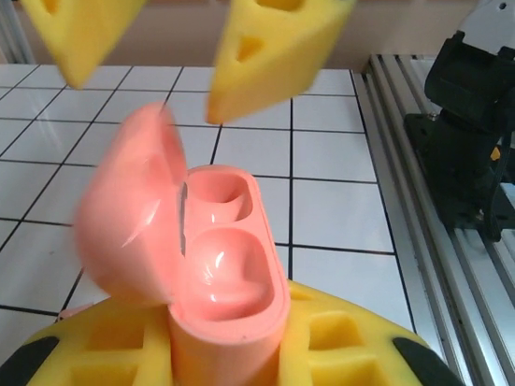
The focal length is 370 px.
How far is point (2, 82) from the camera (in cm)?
69.4
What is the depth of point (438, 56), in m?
0.37
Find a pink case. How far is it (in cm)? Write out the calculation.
Pixel: (222, 290)
Edges: (108, 151), (277, 352)
Apparent size = sqrt((277 - 108)^2 + (352 - 151)^2) = 263 px
Physical size ≈ 4.7 cm
Depth = focal length * physical size / apparent size = 370 * 4.7 / 263 = 6.6 cm
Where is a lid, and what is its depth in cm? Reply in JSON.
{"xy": [127, 226], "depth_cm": 5.3}
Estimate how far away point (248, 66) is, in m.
0.08
